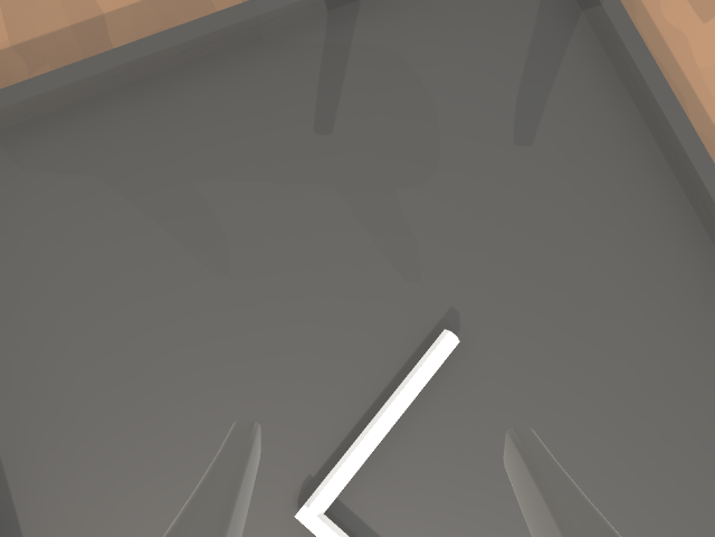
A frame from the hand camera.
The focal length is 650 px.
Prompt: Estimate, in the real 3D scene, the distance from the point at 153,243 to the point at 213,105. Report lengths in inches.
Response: 2.1

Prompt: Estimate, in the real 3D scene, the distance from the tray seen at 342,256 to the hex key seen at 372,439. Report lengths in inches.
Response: 2.4

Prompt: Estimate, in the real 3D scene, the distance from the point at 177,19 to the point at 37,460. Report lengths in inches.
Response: 6.4

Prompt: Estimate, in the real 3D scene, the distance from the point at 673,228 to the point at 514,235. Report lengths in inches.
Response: 2.2

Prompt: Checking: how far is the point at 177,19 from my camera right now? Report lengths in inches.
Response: 9.6

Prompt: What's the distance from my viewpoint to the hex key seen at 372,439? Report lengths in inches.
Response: 8.0

